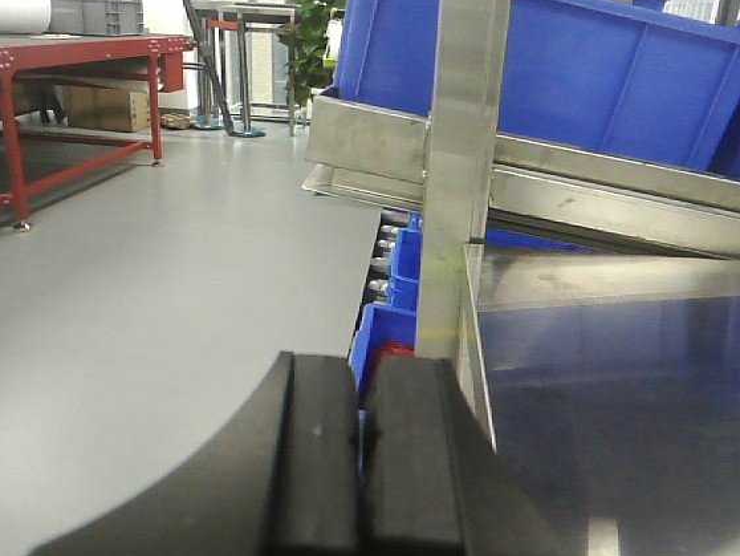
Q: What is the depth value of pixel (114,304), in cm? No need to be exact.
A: 206 cm
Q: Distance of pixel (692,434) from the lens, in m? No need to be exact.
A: 0.37 m
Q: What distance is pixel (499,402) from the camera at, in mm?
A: 402 mm
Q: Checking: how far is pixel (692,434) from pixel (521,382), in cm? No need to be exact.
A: 9 cm
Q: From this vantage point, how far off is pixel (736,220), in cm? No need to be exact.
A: 65 cm
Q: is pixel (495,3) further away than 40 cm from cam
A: Yes
